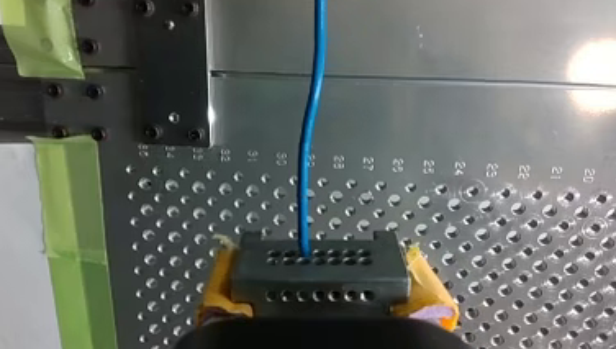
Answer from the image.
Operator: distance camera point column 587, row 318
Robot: That's 33.8 cm.
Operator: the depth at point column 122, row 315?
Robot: Around 39.2 cm.
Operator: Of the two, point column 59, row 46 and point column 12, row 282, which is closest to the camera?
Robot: That would be point column 59, row 46.
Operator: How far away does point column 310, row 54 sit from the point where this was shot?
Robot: 32.1 cm, roughly.
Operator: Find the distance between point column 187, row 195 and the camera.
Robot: The depth is 35.9 cm.
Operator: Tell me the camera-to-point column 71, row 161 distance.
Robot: The depth is 36.5 cm.
